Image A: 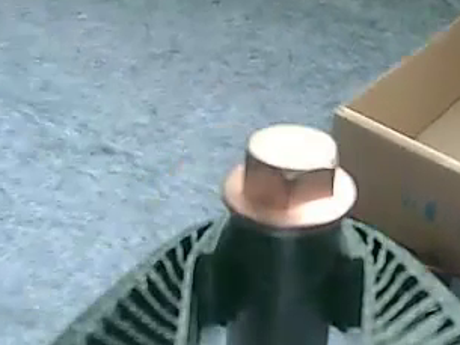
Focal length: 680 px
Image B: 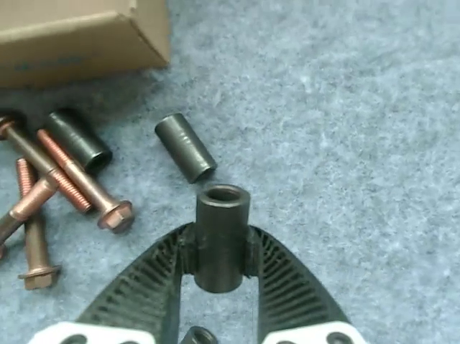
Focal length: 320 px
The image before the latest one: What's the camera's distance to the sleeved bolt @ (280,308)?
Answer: 11.3 cm
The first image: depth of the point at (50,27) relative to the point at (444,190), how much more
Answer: 20.6 cm
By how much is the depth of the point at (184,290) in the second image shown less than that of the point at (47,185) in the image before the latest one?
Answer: 14.3 cm
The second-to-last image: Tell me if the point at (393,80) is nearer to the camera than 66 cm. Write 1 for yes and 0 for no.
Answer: 1
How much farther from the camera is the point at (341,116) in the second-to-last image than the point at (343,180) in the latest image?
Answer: 7.8 cm
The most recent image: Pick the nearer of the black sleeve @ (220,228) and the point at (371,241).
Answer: the black sleeve @ (220,228)
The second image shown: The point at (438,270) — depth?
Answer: 15.9 cm
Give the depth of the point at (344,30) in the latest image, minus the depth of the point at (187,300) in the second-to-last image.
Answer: 6.5 cm
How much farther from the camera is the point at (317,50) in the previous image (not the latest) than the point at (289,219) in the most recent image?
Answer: 21.0 cm
